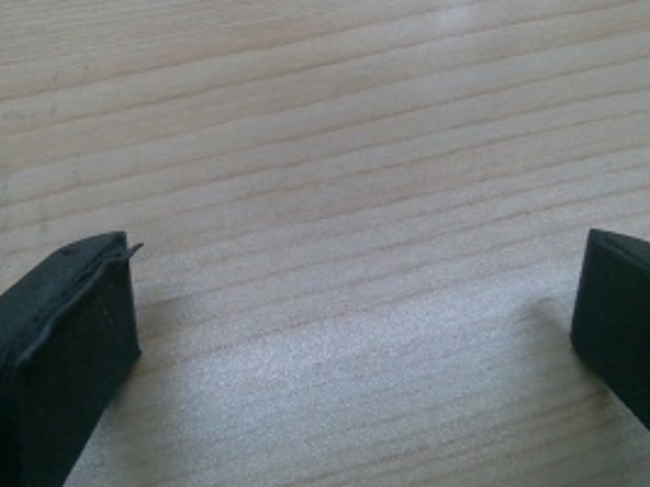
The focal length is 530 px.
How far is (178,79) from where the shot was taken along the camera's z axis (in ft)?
0.434

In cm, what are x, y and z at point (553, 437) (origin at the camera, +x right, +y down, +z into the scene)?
(4.2, 3.5, 9.9)

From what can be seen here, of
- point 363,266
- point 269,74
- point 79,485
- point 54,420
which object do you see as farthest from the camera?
point 269,74

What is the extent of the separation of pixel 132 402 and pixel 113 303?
0.027 m

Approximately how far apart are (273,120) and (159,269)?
0.149 ft

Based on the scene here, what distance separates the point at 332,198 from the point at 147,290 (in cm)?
4.5

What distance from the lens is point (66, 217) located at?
0.115 metres

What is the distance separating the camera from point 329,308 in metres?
0.108

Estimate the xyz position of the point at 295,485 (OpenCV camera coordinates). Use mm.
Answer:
(-5, 43, 94)

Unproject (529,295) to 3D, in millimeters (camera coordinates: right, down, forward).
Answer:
(42, 11, 111)

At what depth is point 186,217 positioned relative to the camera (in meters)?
0.116

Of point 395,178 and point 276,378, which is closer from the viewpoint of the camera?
point 276,378

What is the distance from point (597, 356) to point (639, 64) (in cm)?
8.7

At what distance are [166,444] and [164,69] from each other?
91mm

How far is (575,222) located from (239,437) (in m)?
0.084

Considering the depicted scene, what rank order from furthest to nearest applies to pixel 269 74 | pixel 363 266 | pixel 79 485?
1. pixel 269 74
2. pixel 363 266
3. pixel 79 485

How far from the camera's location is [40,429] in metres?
0.063

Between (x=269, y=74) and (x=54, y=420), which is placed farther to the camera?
(x=269, y=74)

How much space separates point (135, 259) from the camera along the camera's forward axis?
111 mm

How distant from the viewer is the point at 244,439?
0.097m

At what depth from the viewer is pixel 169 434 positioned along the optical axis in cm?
9.6

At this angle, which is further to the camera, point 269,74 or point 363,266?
point 269,74

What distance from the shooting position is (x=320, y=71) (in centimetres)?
13.5
